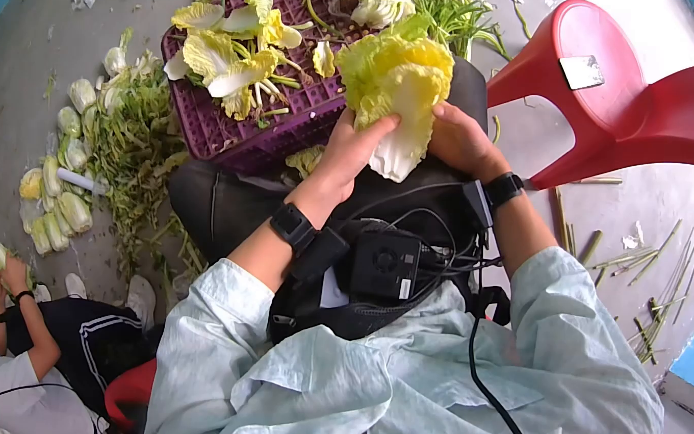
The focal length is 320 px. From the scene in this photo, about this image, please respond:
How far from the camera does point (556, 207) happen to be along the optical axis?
0.93 m

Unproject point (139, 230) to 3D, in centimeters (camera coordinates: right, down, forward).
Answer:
(-81.7, 6.6, 104.9)

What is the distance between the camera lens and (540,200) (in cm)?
96.0

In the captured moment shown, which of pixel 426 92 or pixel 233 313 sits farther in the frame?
pixel 426 92

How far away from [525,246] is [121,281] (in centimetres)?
139.3

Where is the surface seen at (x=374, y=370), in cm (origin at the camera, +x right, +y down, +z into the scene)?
(2.4, 12.6, 23.5)

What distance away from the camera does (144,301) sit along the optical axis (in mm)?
995

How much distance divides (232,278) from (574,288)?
1.364 feet

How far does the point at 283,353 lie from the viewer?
0.917 feet

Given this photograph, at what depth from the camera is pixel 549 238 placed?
1.209 ft

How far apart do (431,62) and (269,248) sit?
30.2cm

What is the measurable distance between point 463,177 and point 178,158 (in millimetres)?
930

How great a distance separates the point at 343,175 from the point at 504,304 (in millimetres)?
326

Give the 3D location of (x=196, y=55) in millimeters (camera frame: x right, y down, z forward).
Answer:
(-330, -351, 567)

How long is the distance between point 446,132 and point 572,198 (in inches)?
33.11

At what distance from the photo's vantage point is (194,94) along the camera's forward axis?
626mm

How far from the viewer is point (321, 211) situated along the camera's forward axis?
1.250 feet

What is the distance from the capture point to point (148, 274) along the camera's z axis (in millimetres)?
1050

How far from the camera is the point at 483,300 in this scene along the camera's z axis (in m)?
0.43
